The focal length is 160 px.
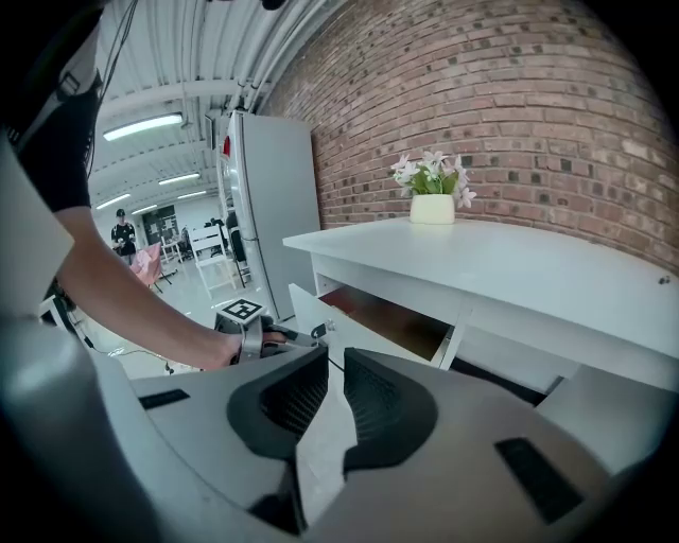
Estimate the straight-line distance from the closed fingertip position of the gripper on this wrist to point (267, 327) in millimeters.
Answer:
173

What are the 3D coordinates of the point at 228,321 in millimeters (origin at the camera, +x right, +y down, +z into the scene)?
(-167, 82, 213)

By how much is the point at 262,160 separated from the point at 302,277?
2.897ft

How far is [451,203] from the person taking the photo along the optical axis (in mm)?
359

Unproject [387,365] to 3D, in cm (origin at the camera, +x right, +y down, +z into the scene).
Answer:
(2.7, 5.3, 7.8)

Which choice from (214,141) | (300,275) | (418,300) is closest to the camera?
(418,300)

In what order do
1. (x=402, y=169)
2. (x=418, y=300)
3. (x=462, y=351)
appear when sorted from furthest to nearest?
1. (x=462, y=351)
2. (x=402, y=169)
3. (x=418, y=300)

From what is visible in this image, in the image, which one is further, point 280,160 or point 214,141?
point 214,141

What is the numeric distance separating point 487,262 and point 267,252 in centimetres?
111.0

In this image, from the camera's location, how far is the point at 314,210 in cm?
120.2

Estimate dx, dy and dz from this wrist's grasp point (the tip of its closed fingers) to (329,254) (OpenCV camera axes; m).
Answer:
(-0.004, -0.073, 0.113)

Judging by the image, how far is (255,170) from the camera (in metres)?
0.86

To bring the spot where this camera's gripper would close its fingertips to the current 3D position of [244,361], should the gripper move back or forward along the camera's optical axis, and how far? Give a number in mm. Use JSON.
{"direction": "forward", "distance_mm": 69}

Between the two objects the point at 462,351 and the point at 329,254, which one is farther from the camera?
the point at 462,351

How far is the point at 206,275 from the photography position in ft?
8.18

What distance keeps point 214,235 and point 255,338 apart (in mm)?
2075

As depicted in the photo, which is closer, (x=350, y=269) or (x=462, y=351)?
(x=350, y=269)

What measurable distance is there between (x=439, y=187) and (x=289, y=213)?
3.141ft

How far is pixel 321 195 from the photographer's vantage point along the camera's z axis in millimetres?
1238

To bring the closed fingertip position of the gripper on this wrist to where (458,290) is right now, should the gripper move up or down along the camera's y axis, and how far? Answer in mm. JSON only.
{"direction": "up", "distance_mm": 29}

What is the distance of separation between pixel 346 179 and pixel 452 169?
0.77 metres

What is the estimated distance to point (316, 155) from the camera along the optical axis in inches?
44.60

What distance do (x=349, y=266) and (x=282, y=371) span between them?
23.1 centimetres

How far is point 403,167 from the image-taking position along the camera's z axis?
38.6 centimetres

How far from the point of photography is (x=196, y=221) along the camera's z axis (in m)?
4.56

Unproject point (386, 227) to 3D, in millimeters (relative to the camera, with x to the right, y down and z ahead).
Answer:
(123, -103, 386)

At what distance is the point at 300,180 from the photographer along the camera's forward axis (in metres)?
1.07
